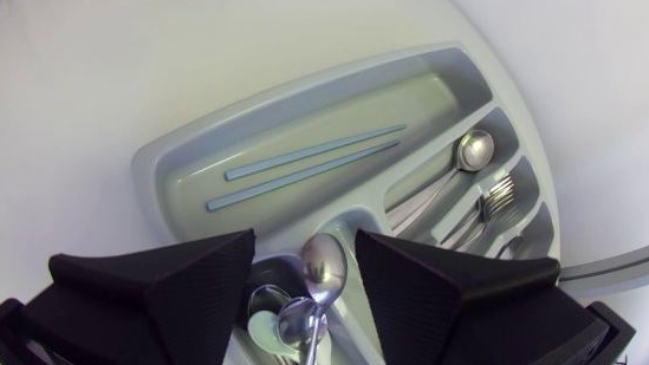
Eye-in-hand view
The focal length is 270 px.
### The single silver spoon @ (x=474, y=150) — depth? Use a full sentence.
The estimated depth of the single silver spoon @ (x=474, y=150) from the camera is 26.6 centimeters.

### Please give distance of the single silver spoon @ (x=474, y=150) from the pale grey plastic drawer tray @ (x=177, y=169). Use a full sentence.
The single silver spoon @ (x=474, y=150) and the pale grey plastic drawer tray @ (x=177, y=169) sit about 28.7 centimeters from each other.

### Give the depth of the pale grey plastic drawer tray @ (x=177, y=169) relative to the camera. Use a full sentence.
From where the picture was taken, the pale grey plastic drawer tray @ (x=177, y=169) is about 16.0 centimeters away.

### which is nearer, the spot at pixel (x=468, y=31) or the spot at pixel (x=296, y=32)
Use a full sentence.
Measured from the camera, the closer of the spot at pixel (x=468, y=31) and the spot at pixel (x=296, y=32) is the spot at pixel (x=296, y=32).

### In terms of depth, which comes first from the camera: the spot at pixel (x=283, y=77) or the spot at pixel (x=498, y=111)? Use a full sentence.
Looking at the spot at pixel (x=283, y=77) and the spot at pixel (x=498, y=111), what sits nearer the lens is the spot at pixel (x=283, y=77).

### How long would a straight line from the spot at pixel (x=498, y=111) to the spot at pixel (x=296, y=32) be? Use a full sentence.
A straight line from the spot at pixel (x=498, y=111) to the spot at pixel (x=296, y=32) would be 24.5 centimeters long.

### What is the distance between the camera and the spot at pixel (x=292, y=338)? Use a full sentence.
Measured from the camera, the spot at pixel (x=292, y=338) is 14.1 centimeters away.

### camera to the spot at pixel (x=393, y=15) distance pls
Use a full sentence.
From the lens, the spot at pixel (x=393, y=15) is about 32.7 centimeters away.

